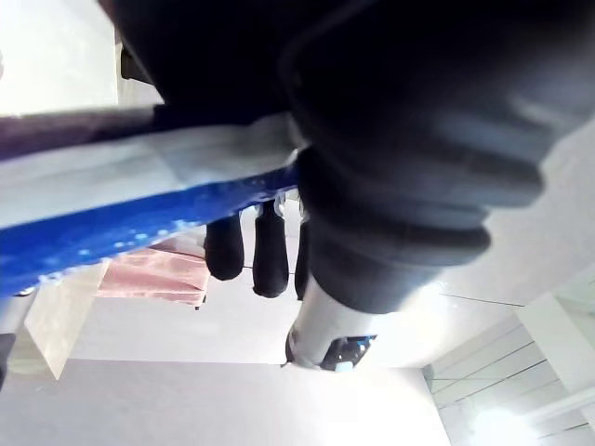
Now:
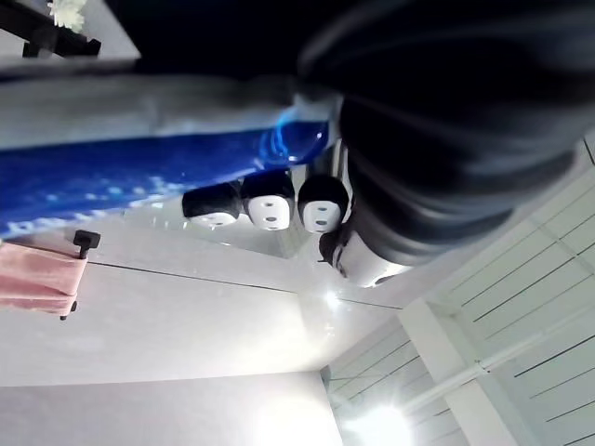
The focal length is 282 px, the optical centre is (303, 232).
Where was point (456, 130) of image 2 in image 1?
on the gripper
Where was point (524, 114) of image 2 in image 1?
on the gripper
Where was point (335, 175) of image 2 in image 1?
moved
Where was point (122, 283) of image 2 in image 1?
[239, 280]
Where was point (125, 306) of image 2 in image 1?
[241, 299]
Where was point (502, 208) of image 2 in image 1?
on the gripper
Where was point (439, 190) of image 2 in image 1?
on the gripper
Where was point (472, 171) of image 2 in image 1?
on the gripper
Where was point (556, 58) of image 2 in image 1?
on the gripper
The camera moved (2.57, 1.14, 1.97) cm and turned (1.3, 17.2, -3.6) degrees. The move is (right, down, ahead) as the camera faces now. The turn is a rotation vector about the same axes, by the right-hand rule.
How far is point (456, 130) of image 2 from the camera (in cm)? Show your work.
In image 1: it moves with the camera, so can't triangulate
Depth ≈ 5.2 cm
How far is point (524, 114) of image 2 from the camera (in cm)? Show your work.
In image 1: it moves with the camera, so can't triangulate
Depth ≈ 4.8 cm
